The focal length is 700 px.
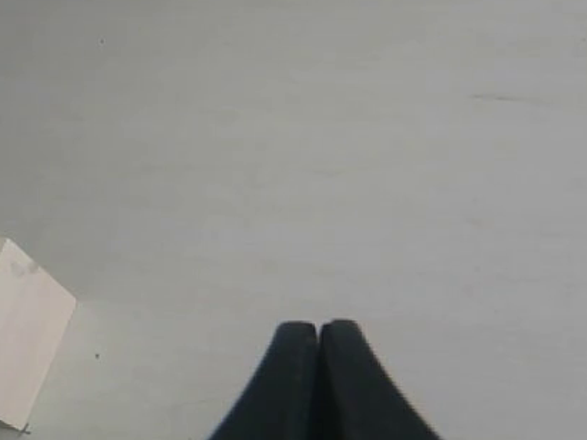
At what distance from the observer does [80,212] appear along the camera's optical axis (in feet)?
1.589

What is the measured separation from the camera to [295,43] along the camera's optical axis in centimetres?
52.5

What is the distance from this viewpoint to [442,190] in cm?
43.0

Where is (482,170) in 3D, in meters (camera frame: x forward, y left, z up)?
(0.431, -0.117, 0.031)

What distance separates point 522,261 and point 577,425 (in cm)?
9.1

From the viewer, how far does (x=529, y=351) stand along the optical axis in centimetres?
36.8

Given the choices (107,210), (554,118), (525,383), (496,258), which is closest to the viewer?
(525,383)

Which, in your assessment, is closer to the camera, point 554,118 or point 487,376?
point 487,376

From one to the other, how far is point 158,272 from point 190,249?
0.93 inches

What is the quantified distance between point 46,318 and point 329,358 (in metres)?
0.347

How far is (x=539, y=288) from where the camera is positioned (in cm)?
38.4

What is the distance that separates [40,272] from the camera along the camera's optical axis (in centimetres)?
40.6

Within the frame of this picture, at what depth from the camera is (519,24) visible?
486mm

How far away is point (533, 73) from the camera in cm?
46.2

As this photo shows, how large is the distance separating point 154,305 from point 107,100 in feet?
0.612

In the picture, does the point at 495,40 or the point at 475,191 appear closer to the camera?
the point at 475,191

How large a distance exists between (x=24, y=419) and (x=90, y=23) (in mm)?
332

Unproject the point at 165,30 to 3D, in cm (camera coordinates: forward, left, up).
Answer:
(56.6, 10.3, 15.4)

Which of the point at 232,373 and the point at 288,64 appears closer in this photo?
the point at 232,373

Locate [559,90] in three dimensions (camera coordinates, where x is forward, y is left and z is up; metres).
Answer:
(0.450, -0.172, 0.084)

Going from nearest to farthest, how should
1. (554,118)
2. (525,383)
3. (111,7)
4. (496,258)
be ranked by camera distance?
1. (525,383)
2. (496,258)
3. (554,118)
4. (111,7)

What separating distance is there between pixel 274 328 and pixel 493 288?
0.126 m

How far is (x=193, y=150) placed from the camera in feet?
1.615
